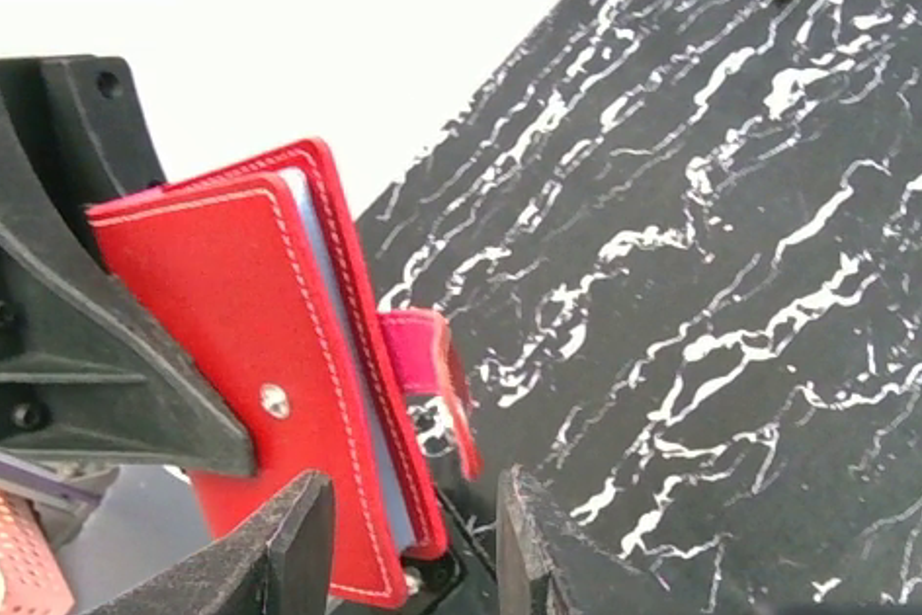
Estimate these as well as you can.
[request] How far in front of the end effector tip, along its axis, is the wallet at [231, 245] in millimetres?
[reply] 61 mm
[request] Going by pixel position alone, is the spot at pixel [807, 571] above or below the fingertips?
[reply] below
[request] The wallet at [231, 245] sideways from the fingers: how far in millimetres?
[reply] left: 40 mm
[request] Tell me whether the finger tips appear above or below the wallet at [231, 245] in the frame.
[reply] below
